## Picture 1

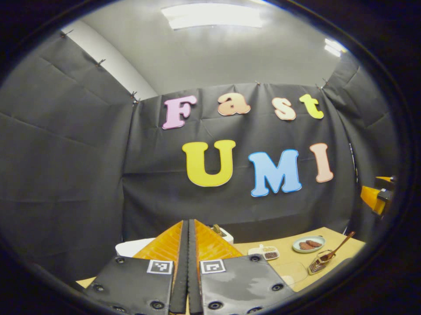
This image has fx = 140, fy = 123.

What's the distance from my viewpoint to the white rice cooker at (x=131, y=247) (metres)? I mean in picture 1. Around 0.28 metres
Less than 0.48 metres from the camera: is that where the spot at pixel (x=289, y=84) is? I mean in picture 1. No
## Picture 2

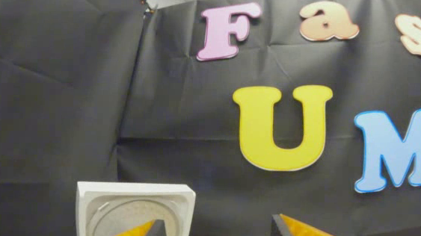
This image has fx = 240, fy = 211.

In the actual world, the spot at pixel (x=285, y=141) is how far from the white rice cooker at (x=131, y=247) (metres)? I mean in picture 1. Around 1.08 metres
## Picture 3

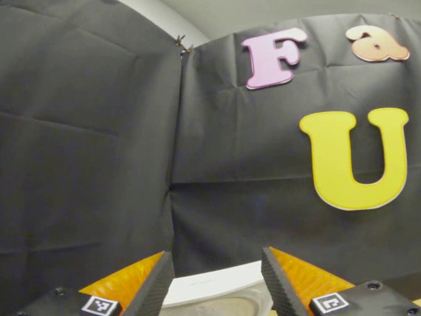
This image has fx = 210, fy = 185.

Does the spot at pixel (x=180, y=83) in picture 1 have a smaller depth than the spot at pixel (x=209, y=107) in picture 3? No
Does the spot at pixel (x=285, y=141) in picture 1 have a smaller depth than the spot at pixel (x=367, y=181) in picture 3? No
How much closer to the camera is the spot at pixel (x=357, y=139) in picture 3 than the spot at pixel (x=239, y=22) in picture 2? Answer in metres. 0.53 metres
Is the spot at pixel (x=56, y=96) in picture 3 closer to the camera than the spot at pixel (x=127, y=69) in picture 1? Yes
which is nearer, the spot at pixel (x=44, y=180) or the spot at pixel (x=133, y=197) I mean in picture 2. The spot at pixel (x=133, y=197)
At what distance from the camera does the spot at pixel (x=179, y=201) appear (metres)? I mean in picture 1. Around 0.85 metres
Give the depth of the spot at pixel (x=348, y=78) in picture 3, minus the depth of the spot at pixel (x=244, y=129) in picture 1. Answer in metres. -0.46 metres
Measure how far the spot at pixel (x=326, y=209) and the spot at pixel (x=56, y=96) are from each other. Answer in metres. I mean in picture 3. Around 0.87 metres
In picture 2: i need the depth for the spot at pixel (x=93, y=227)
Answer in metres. Around 0.36 metres
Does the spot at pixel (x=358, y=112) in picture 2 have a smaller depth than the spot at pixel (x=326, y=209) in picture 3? No
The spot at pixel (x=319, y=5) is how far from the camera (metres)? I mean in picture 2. Around 0.90 metres
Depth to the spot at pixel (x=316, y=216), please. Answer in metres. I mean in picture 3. Around 0.50 metres
